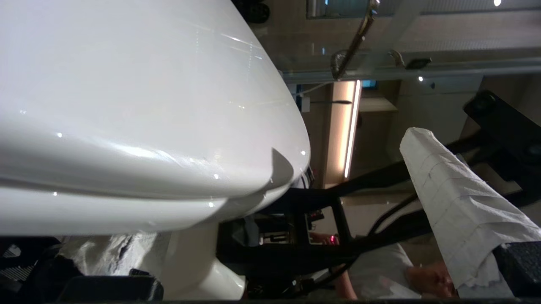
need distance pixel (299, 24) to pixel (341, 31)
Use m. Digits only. 0.25
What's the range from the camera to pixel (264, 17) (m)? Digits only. 1.46
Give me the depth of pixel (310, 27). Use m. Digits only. 1.51
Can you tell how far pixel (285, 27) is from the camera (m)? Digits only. 1.50
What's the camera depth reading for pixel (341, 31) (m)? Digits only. 1.53
